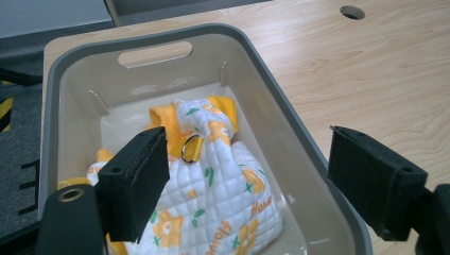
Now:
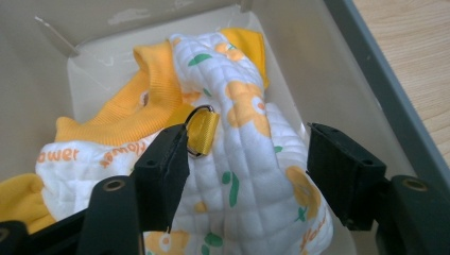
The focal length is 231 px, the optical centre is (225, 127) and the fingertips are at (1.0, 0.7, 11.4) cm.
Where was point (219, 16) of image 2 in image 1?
[205, 89]
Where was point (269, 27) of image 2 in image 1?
[238, 95]
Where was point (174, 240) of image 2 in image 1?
[173, 224]
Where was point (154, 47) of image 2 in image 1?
[164, 107]
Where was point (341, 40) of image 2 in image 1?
[273, 100]
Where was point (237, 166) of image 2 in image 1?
[212, 162]
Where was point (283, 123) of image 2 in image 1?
[247, 153]
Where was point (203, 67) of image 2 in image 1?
[194, 115]
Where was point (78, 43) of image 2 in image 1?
[109, 106]
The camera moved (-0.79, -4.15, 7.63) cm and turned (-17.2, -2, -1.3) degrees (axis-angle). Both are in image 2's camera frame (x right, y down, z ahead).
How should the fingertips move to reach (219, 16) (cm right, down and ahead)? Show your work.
In image 1: (205, 89)
Lens distortion: small
Without the rotation = (205, 89) rotated by (17.2, 2, 1.3) degrees = (213, 11)
Shift in x = 213 - 219 = -6 px, too small to triangulate
Depth by eye ≈ 21.2 cm
Right of the camera = (x - centre x) × depth / focal length = (219 - 225) × 21.2 / 231 = -0.6 cm
Down from the camera = (y - centre y) × depth / focal length = (16 - 127) × 21.2 / 231 = -10.2 cm
From the fingertips = (right, down, depth) - fingertips = (-0.6, -10.2, 21.2) - (1.0, 0.7, 11.4) = (-1.6, -10.9, 9.8) cm
Would closing now pinch that exact spot? no
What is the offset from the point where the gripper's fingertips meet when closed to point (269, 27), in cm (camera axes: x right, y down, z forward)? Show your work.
In image 1: (238, 95)
Lens distortion: small, but the point shifts too little to triangulate reliably
Depth by eye ≈ 19.9 cm
Right of the camera = (x - centre x) × depth / focal length = (269 - 225) × 19.9 / 231 = 3.8 cm
Down from the camera = (y - centre y) × depth / focal length = (27 - 127) × 19.9 / 231 = -8.6 cm
From the fingertips = (right, down, depth) - fingertips = (3.8, -8.6, 19.9) - (1.0, 0.7, 11.4) = (2.8, -9.3, 8.5) cm
Would closing now pinch that exact spot? no
